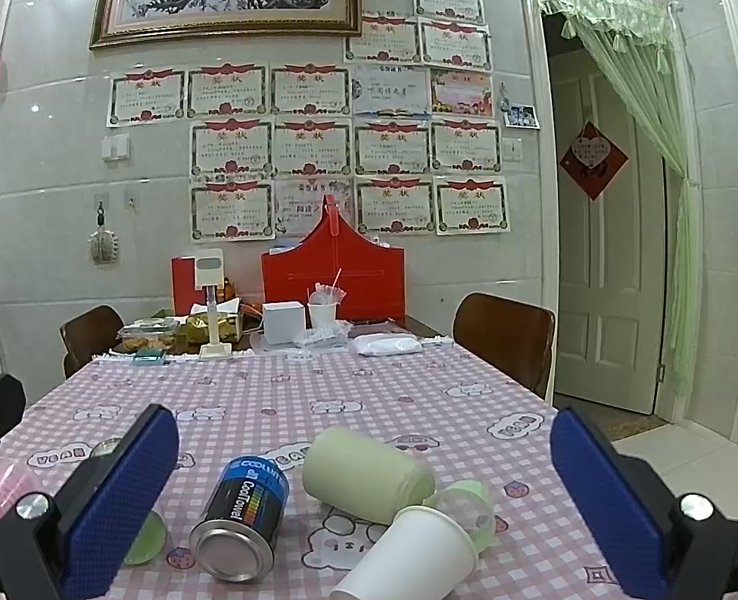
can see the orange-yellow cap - False.
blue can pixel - (244, 520)
